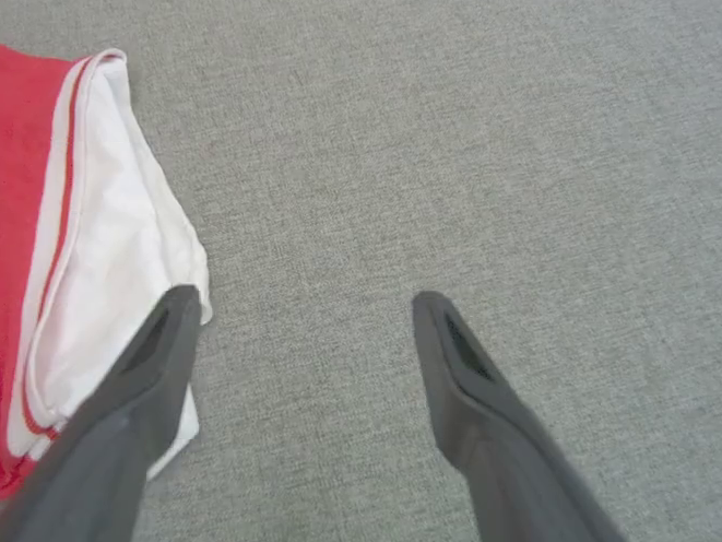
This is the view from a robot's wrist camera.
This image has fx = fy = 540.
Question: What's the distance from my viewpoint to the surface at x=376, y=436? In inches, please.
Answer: Depth: 6.5 in.

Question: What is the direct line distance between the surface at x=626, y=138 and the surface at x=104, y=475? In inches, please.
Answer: Close to 8.4 in.

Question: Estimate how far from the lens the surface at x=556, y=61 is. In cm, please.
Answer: 22.7 cm or so.

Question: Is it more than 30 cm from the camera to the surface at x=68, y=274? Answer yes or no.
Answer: No

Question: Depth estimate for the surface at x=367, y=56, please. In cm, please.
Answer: About 22.4 cm from the camera.

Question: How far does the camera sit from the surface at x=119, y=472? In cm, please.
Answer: 6.9 cm from the camera.

